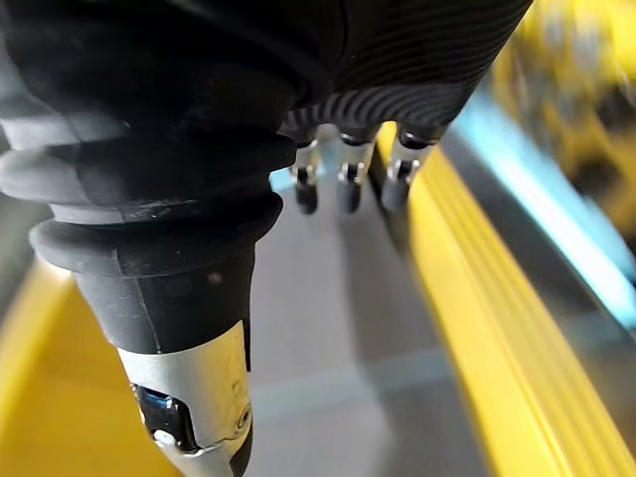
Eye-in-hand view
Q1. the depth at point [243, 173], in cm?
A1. 6.0 centimeters or so.

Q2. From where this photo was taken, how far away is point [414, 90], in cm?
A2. Roughly 8.8 centimeters from the viewpoint.

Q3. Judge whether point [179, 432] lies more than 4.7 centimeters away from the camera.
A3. yep

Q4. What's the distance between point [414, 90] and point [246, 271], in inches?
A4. Straight line: 2.8 inches.

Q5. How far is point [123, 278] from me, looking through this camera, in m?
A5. Depth: 0.066 meters.

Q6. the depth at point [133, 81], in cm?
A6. 4.4 centimeters, roughly.

